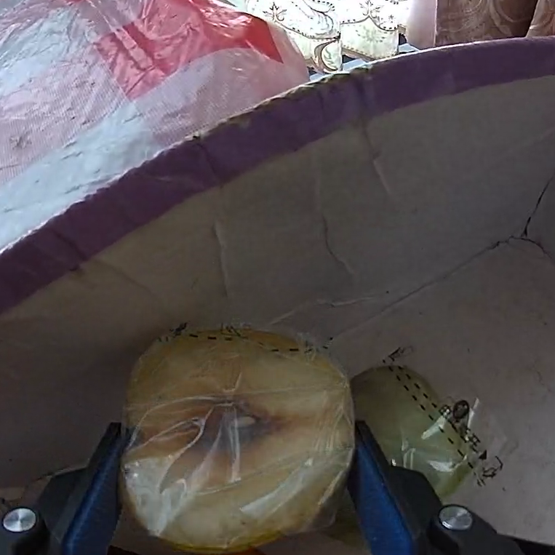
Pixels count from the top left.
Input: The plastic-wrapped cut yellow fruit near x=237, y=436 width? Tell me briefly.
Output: Maybe 55 millimetres.
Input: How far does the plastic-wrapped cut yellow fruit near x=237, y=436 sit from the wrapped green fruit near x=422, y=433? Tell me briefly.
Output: Somewhere around 57 millimetres.
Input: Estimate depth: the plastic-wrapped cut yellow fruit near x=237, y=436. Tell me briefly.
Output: The camera is 105 millimetres from the plastic-wrapped cut yellow fruit near x=237, y=436.
